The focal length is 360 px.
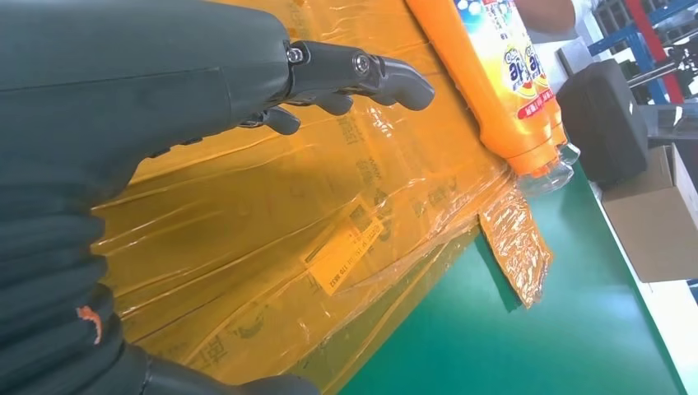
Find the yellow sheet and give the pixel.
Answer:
[272, 239]

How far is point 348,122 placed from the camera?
0.297m
